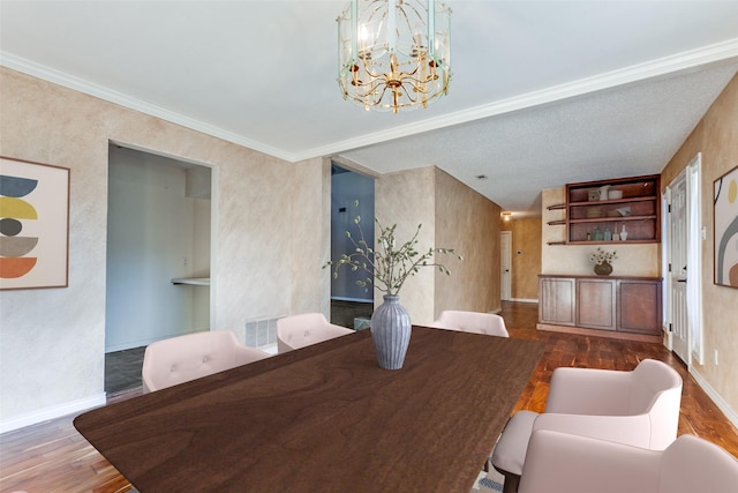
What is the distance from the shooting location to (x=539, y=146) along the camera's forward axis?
12.7 ft

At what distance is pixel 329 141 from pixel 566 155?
2.84 m

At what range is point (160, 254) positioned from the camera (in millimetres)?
4652

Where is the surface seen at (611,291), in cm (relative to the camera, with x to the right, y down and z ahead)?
(356, 66, 509)

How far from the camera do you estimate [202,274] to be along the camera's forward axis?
5039 millimetres

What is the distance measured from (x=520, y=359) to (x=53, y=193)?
3192 mm

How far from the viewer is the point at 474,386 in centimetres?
120

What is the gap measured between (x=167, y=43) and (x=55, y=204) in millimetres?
1429

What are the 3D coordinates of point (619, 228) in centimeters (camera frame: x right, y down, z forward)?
(398, -29, 551)

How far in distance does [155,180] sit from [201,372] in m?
3.84

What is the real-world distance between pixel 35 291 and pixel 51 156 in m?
0.96

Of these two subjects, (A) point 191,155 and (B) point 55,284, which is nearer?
(B) point 55,284

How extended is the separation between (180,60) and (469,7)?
1.86 metres

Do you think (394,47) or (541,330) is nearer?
(394,47)

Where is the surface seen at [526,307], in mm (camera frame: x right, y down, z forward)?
(3763, 1461, 8297)

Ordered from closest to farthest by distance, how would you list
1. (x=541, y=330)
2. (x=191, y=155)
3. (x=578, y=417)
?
1. (x=578, y=417)
2. (x=191, y=155)
3. (x=541, y=330)

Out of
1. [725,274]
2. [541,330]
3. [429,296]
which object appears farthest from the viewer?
[541,330]

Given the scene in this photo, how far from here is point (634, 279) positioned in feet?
16.1

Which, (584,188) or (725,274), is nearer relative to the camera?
(725,274)

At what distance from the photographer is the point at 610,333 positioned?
507cm

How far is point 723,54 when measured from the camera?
2105mm

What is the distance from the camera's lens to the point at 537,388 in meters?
2.94

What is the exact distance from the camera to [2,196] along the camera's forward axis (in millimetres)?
2281
